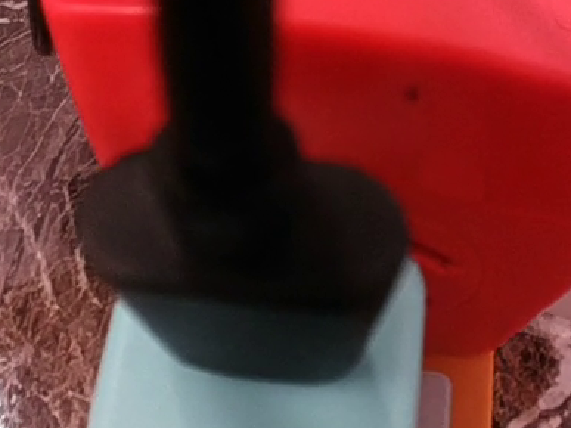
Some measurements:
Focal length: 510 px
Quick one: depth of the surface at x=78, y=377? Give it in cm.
11.0 centimeters

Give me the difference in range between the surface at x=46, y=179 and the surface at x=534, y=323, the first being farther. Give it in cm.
2.4 centimeters

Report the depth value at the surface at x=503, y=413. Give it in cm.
10.4 centimeters

